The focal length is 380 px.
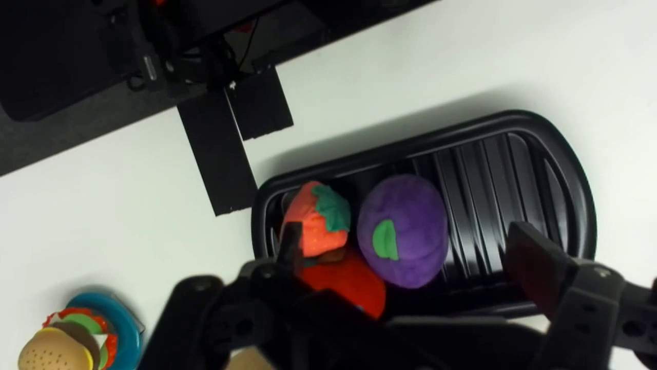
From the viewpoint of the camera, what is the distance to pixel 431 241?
0.250 meters

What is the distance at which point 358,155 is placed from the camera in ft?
0.946

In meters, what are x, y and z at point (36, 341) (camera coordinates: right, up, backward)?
(-0.278, -0.148, -0.357)

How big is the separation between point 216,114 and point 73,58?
135 mm

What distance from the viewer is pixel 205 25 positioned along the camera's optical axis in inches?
12.07

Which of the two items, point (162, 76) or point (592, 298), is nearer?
point (592, 298)

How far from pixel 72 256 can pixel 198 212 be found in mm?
164

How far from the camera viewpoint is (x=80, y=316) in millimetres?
388

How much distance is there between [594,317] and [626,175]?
0.252m

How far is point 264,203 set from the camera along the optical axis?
309 mm

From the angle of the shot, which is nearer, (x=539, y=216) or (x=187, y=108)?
(x=539, y=216)

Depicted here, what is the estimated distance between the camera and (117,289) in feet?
1.315

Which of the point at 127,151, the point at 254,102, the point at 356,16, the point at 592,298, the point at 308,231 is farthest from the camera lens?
the point at 127,151

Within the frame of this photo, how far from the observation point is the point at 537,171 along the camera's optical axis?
28.4 centimetres

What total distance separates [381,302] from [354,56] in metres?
0.192

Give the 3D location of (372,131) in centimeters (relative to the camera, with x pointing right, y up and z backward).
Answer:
(3.5, 4.5, -31.0)

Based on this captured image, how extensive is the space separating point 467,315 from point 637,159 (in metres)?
0.170

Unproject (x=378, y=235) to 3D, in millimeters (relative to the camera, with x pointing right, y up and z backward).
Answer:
(32, -33, -251)

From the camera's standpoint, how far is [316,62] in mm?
306

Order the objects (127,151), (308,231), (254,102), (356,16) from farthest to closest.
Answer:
(127,151)
(254,102)
(356,16)
(308,231)

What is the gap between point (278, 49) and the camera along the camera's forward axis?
322 millimetres

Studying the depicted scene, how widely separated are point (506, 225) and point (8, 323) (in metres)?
0.557

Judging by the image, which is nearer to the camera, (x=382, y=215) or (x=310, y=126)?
(x=382, y=215)
